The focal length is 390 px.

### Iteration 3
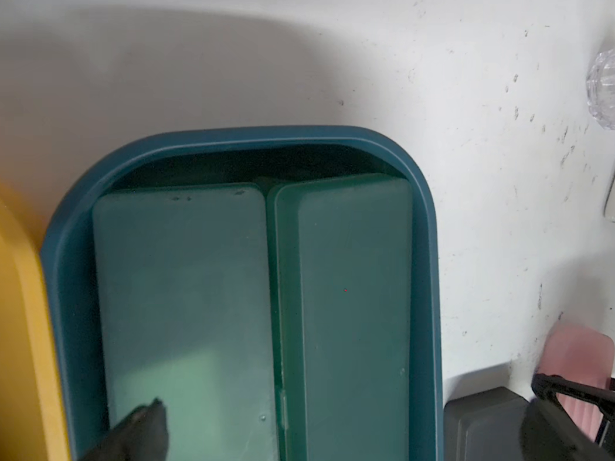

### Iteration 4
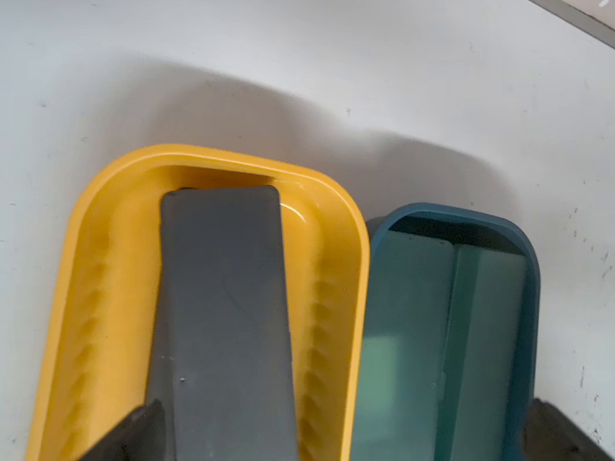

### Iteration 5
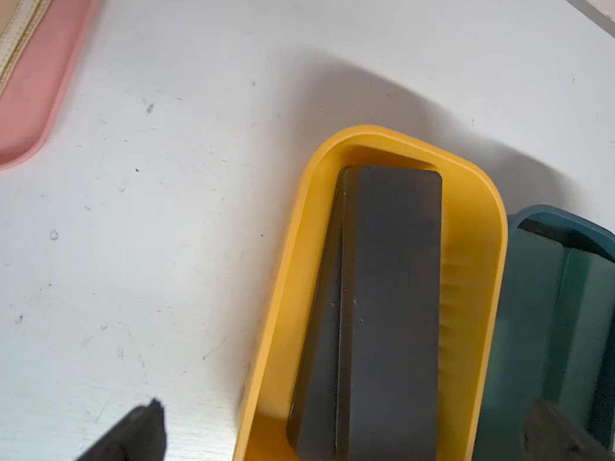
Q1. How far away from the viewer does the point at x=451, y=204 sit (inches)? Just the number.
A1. 12.4

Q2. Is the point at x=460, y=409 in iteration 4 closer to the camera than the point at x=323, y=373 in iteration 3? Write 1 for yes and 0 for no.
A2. 0

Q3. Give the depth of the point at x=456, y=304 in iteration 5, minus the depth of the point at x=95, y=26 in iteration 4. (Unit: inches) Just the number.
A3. 2.0

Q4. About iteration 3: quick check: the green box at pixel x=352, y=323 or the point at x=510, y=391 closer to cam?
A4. green box at pixel x=352, y=323

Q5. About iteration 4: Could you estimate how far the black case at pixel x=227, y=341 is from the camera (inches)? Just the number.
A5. 9.2

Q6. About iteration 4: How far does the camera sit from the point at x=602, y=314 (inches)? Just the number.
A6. 17.0

